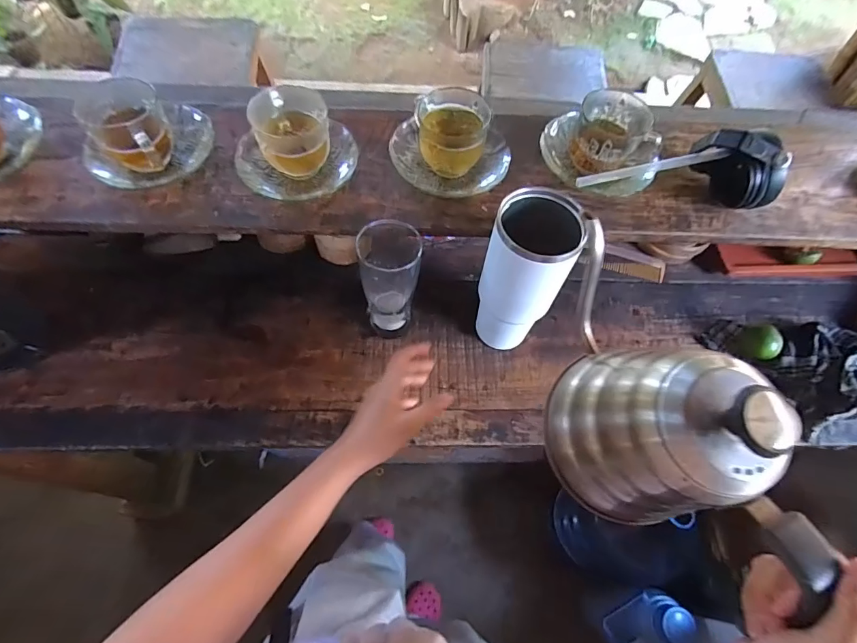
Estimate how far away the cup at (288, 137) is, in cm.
48.7
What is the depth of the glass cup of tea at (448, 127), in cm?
50.6
